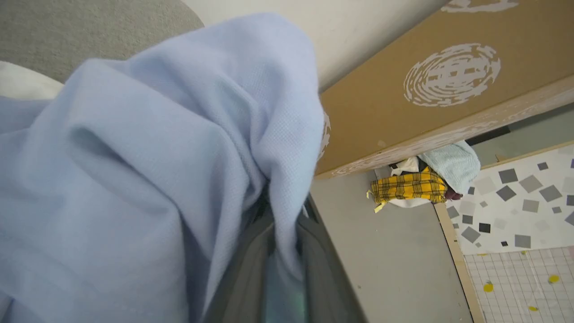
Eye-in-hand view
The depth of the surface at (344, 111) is 0.656 meters.
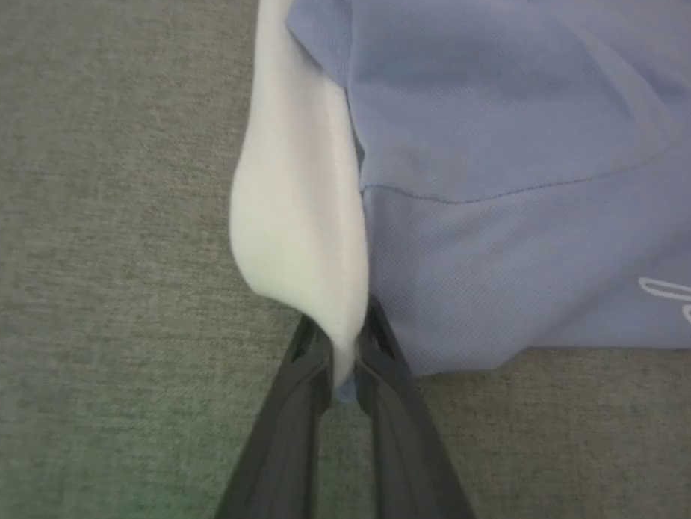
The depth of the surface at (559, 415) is 0.105 meters.
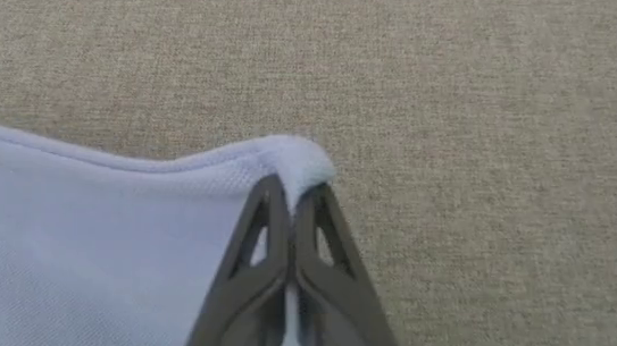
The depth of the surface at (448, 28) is 0.230 meters.
